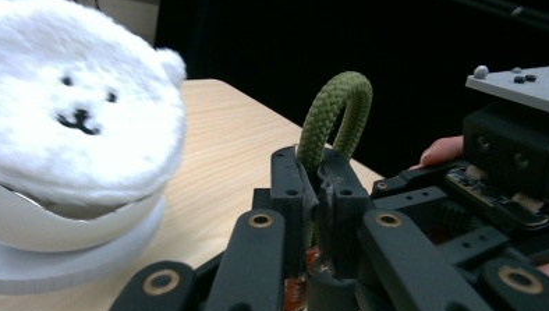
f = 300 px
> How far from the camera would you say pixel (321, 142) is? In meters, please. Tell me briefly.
Looking through the camera, pixel (321, 142) is about 0.102 m away.
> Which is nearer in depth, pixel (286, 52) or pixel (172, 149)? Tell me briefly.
Checking pixel (286, 52) against pixel (172, 149), the one with less depth is pixel (172, 149).
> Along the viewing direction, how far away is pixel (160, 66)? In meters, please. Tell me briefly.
Along the camera's viewing axis, pixel (160, 66) is 0.231 m out.
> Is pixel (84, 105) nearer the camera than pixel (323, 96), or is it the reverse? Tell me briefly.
Between pixel (323, 96) and pixel (84, 105), the nearer to the camera turns out to be pixel (323, 96).
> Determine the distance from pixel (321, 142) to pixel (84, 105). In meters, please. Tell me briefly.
Pixel (84, 105) lies at a distance from pixel (321, 142) of about 0.168 m.
